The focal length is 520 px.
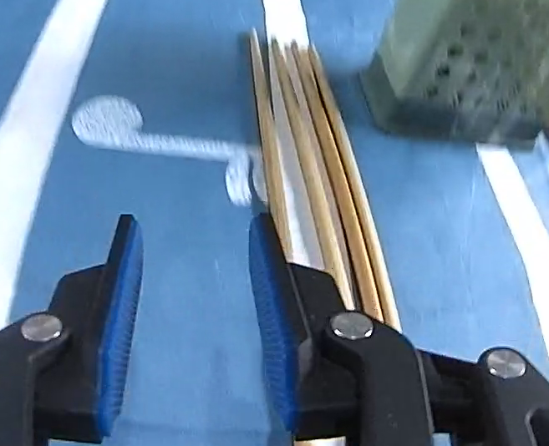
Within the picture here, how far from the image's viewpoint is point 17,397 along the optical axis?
62 mm

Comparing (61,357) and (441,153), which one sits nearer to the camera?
(61,357)

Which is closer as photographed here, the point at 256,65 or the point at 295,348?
the point at 295,348

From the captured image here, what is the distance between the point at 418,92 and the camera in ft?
0.869

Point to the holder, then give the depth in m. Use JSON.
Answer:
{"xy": [500, 29], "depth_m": 0.232}

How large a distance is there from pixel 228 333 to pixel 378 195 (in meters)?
0.109

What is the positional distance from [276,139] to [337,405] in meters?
0.189

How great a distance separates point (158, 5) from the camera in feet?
0.968

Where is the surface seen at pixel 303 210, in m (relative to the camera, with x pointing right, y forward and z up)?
(0.013, 0.235, 0.006)

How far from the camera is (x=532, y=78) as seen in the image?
0.265 meters

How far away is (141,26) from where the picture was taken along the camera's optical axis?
278mm

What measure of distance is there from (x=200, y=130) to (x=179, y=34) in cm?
7.9

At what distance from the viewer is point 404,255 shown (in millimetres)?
236

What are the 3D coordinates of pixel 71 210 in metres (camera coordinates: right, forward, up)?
(-0.082, 0.197, 0.003)

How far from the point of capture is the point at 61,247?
0.615 ft

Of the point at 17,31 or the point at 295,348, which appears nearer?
the point at 295,348

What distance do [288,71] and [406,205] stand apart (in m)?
0.105

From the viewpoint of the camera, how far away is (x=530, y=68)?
25.8 centimetres
